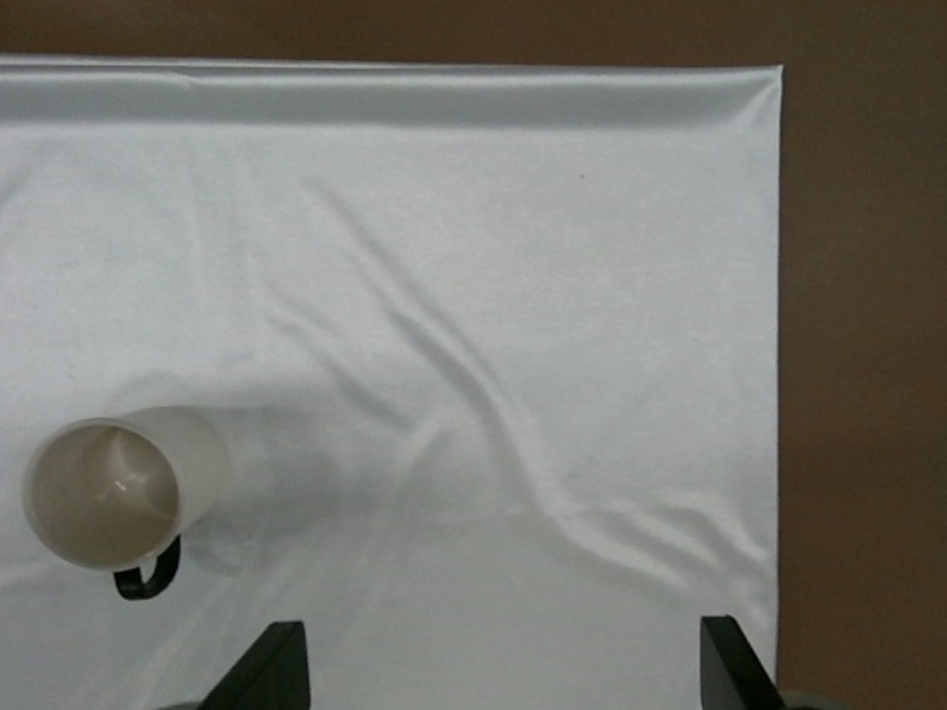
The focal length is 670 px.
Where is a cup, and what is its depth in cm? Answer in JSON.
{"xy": [116, 486], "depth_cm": 47.8}
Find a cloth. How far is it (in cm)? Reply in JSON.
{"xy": [461, 300], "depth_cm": 49.2}
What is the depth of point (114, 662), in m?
0.500
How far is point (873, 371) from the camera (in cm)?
52.4
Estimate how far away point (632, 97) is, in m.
0.484
